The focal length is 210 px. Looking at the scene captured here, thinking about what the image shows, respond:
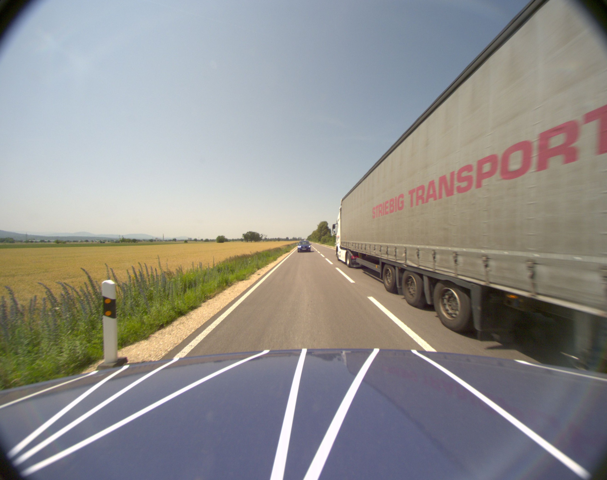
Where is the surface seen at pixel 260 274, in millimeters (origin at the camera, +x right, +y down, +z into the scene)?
(-2345, 1689, 11210)

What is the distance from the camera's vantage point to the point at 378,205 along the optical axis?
6638mm

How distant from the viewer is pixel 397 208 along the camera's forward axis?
524 cm

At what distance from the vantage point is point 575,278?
5.93 feet

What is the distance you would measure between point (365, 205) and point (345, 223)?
448 cm

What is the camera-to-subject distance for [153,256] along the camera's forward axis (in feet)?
95.2

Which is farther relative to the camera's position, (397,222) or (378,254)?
(378,254)

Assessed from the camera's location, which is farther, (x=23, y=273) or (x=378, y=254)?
(x=23, y=273)

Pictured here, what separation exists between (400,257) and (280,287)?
4.28 m

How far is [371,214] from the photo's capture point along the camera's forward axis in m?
7.35

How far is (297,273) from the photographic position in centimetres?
1076

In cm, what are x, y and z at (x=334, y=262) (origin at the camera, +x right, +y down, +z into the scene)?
(217, 145, 1544)

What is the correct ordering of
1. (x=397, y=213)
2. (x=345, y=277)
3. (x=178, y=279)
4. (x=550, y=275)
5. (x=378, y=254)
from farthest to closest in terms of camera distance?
(x=345, y=277), (x=178, y=279), (x=378, y=254), (x=397, y=213), (x=550, y=275)

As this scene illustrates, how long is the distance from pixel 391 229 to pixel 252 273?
7.66 meters

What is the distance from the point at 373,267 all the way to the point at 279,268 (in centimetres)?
652

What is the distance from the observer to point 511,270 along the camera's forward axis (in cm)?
235

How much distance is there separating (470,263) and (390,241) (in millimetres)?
2776

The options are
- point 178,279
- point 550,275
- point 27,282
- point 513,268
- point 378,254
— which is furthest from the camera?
point 27,282

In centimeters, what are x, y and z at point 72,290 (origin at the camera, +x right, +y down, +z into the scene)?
(-1062, 220, 972)

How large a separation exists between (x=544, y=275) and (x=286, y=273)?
372 inches

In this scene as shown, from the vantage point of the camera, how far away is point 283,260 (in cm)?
1756

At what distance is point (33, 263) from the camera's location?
20.7 m

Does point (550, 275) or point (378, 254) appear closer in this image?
point (550, 275)
